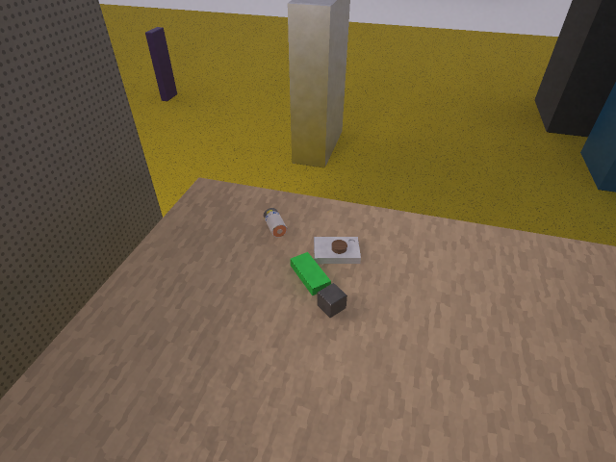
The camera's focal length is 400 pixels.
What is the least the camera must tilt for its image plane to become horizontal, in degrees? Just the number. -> 50
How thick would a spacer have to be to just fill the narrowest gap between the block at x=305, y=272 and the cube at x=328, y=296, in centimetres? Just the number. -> 1.7
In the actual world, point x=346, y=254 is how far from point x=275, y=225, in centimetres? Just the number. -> 15.6
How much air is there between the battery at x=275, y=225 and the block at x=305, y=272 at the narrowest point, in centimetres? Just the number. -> 8.2
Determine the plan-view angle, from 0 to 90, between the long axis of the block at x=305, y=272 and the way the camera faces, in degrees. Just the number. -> 29
